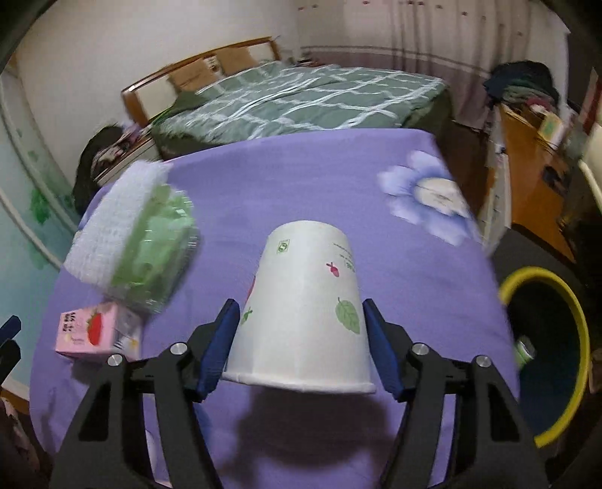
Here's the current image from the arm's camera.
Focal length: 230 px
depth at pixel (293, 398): 0.13 m
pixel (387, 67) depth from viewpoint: 2.04 m
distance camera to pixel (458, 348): 0.13 m
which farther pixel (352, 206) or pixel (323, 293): Pixel (352, 206)
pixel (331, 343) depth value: 0.08 m
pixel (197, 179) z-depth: 0.30 m
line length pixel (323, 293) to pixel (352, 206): 0.15 m
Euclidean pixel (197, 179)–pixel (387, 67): 2.99 m
